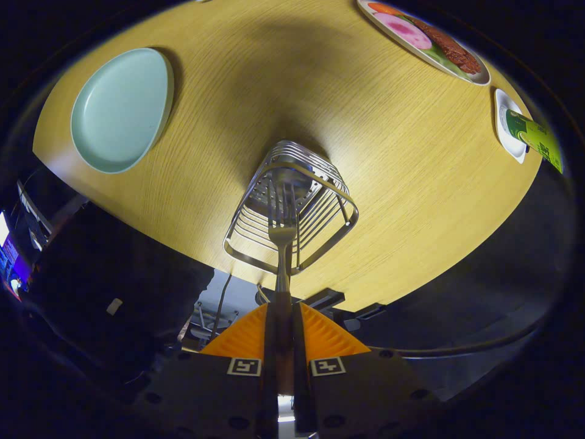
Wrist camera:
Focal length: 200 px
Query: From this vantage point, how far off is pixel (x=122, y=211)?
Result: about 252 mm
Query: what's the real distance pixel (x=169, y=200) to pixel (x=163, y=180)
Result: about 35 mm
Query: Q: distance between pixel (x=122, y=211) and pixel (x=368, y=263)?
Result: about 435 mm
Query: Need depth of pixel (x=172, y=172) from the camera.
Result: about 215 mm
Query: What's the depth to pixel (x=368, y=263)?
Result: about 307 mm
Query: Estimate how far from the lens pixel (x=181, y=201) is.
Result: about 242 mm
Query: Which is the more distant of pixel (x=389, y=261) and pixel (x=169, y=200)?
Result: pixel (x=389, y=261)
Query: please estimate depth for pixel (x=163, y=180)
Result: about 221 mm
